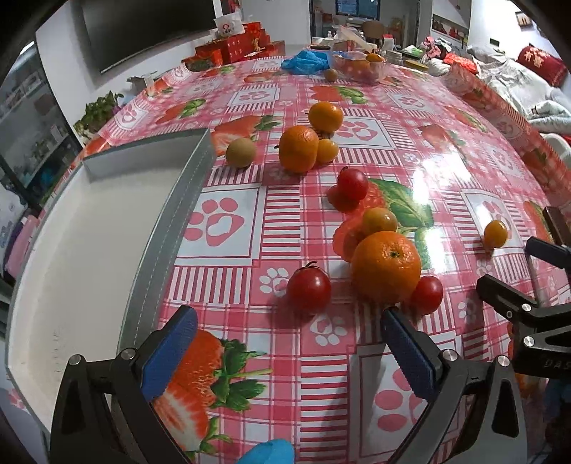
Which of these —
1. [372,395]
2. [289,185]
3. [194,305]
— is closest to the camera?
[372,395]

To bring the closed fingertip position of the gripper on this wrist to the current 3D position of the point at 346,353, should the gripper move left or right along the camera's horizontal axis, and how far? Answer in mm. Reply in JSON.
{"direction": "right", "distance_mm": 31}

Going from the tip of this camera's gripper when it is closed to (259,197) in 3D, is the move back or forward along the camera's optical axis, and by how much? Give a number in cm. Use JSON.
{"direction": "forward", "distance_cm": 3.3}

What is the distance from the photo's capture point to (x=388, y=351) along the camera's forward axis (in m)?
0.10

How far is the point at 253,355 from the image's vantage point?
0.11m

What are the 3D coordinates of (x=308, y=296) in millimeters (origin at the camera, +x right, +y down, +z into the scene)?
(10, 25, 104)

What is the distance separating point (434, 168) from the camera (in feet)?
0.57

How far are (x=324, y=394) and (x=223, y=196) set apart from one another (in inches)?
6.05

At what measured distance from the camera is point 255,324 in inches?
4.54

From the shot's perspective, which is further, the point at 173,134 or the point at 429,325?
the point at 173,134

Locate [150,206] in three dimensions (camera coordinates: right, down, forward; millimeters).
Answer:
(-121, -33, 165)

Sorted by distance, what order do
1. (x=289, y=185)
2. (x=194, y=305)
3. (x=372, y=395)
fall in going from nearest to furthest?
(x=372, y=395)
(x=194, y=305)
(x=289, y=185)

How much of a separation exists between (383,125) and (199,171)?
21.0cm

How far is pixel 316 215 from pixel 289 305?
65 mm

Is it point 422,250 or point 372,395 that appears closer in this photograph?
point 372,395

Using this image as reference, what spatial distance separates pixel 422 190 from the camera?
16.0 cm

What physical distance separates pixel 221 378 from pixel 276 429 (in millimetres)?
41

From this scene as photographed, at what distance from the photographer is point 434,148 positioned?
193 mm

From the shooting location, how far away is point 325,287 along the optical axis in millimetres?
107

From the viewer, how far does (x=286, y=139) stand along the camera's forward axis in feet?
0.50

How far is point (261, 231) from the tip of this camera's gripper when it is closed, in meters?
0.05

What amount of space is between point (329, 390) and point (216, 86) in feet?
1.61

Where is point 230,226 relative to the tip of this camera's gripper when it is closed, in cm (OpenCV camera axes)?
(-4.0, -4.7, 2.1)

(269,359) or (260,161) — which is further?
(260,161)

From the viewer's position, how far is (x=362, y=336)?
10.8 cm

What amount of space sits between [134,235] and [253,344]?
0.13m

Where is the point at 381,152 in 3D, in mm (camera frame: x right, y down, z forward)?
(91, -89, 187)
